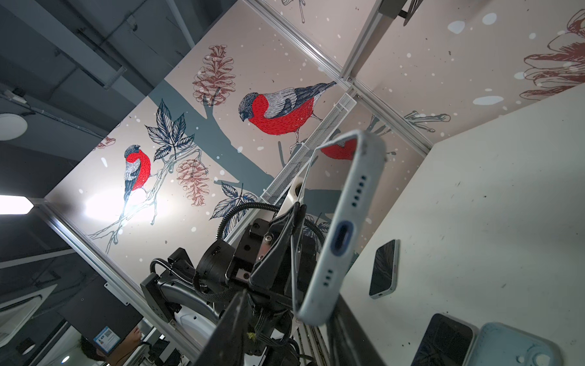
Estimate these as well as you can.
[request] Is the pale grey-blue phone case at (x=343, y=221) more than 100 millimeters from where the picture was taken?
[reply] No.
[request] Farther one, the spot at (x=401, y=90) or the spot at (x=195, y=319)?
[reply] spot at (x=401, y=90)
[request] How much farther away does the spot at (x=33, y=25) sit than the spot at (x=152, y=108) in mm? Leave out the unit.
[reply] 622
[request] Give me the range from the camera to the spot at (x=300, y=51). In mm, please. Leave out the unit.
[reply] 864
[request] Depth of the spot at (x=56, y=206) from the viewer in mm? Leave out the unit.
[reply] 716
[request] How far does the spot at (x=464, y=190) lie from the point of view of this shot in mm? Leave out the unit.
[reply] 506
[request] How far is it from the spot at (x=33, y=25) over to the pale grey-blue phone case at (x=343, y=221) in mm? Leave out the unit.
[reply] 2455
